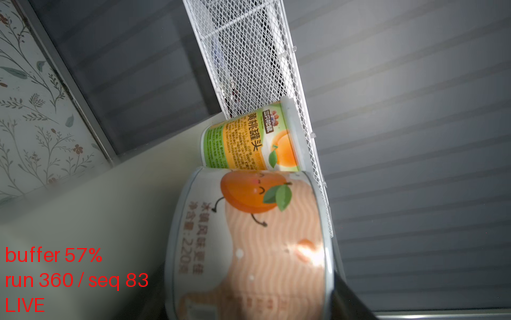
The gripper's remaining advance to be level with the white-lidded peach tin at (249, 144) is 0.073 m.
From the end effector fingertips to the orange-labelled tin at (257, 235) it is 0.033 m.
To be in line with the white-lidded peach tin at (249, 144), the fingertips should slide 0.004 m right.
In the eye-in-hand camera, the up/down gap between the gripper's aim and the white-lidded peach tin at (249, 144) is 0.030 m up.
